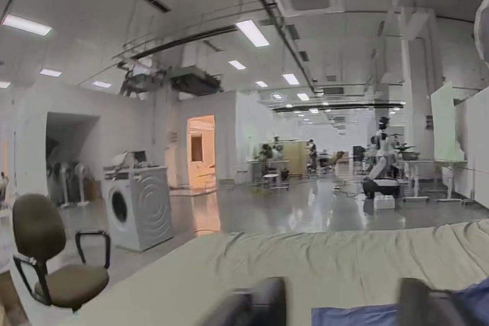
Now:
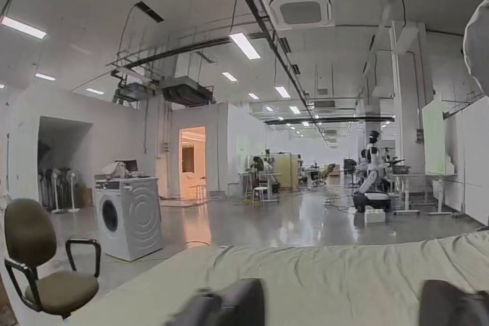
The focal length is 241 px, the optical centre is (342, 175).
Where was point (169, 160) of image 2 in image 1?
[177, 149]
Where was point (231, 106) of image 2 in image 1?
[239, 94]
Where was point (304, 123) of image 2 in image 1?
[313, 110]
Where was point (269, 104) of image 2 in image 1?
[278, 92]
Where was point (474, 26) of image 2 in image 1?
[486, 11]
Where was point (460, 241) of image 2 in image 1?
[471, 227]
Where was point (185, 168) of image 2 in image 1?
[194, 158]
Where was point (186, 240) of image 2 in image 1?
[196, 228]
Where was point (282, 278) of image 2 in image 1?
[294, 263]
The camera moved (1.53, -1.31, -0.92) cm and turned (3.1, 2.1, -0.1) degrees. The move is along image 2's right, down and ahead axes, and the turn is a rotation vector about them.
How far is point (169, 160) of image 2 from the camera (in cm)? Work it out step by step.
Match in image 1: (177, 149)
Lens distortion: too large to triangulate
Depth ≈ 663.6 cm
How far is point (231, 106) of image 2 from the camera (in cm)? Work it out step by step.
Match in image 1: (239, 94)
Lens distortion: too large to triangulate
Depth ≈ 704.6 cm
